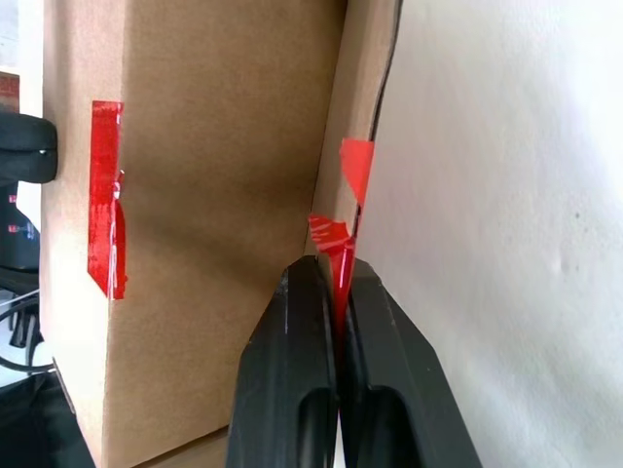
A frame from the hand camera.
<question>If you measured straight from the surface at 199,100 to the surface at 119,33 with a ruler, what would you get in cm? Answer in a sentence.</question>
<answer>The estimated distance from the surface at 119,33 to the surface at 199,100 is 1.9 cm.</answer>
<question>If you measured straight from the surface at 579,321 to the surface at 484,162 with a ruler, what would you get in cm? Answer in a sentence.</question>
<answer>The estimated distance from the surface at 484,162 to the surface at 579,321 is 4.2 cm.</answer>
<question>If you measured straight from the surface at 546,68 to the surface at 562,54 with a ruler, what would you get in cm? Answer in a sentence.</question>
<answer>The estimated distance from the surface at 562,54 to the surface at 546,68 is 0.4 cm.</answer>
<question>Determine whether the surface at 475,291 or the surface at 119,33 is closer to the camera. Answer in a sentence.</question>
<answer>Between the surface at 119,33 and the surface at 475,291, the nearer to the camera turns out to be the surface at 119,33.</answer>
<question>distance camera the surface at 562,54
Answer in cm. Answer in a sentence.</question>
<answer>The distance from the camera to the surface at 562,54 is 8.5 cm.</answer>
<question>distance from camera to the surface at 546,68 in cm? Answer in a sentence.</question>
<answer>Along the camera's viewing axis, the surface at 546,68 is 8.7 cm out.</answer>
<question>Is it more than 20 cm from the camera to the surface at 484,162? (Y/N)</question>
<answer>N</answer>
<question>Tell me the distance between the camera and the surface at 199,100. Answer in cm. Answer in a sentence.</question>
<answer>From where the picture was taken, the surface at 199,100 is about 8.0 cm away.</answer>
